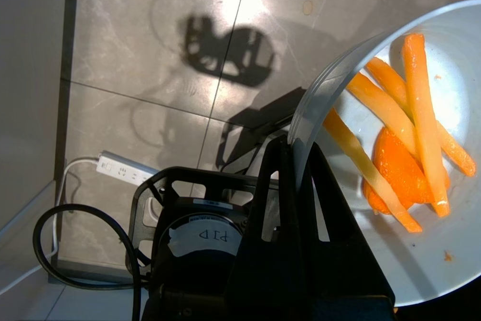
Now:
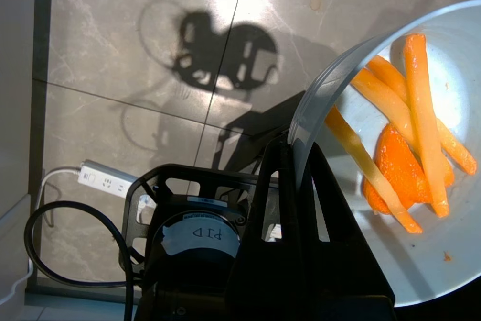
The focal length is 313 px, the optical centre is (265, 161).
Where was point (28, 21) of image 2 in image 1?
[58, 27]
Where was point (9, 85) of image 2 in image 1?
[43, 82]
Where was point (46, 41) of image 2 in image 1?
[71, 45]
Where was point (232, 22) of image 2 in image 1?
[234, 26]
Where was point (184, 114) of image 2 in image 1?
[191, 109]
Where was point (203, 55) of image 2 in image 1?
[208, 56]
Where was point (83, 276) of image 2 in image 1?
[99, 259]
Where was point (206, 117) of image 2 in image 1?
[211, 112]
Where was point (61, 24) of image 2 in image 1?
[84, 30]
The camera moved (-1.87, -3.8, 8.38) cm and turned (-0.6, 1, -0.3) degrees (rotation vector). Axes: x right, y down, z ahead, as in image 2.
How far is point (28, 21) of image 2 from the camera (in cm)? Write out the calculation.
Match in image 1: (58, 27)
Lens distortion: small
Corrected for the turn = (58, 27) rotated by (0.6, -1, 0.3) degrees = (50, 20)
Parallax in x = 50 − 28 = 22 px
Pixels from centre = 50 − 265 = -215 px
Depth = (focal length × move right − pixels from centre × move ahead) ÷ parallax = (313 × (-1.87) − (-215) × 8.38) ÷ 22 = (-585.31 − (-1801.7)) ÷ 22 = 1216.39 ÷ 22 = 55.3 cm
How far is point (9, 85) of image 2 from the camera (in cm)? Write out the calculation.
Match in image 1: (43, 82)
Lens distortion: small
Corrected for the turn = (43, 82) rotated by (0.6, -1, 0.3) degrees = (34, 76)
Parallax in x = 34 − 9 = 25 px
Pixels from centre = 34 − 265 = -231 px
Depth = (focal length × move right − pixels from centre × move ahead) ÷ parallax = (313 × (-1.87) − (-231) × 8.38) ÷ 25 = (-585.31 − (-1935.78)) ÷ 25 = 1350.47 ÷ 25 = 54.0 cm
